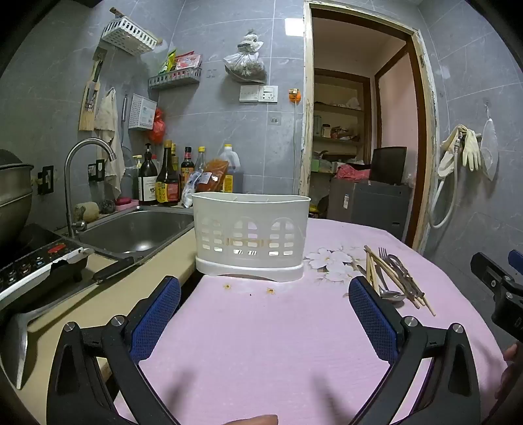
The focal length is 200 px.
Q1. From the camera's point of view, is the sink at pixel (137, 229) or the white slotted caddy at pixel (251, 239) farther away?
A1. The sink

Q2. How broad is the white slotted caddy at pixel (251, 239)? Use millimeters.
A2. 178 mm

